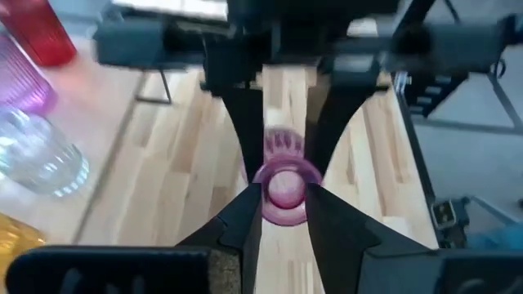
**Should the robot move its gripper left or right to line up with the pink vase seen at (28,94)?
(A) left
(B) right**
A

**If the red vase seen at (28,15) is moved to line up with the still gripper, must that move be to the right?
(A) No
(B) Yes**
B

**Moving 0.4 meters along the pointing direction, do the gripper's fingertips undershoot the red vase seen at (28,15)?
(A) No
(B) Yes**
A

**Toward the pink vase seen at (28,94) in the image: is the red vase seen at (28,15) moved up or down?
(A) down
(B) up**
A

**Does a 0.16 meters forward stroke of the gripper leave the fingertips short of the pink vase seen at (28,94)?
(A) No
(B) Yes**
B

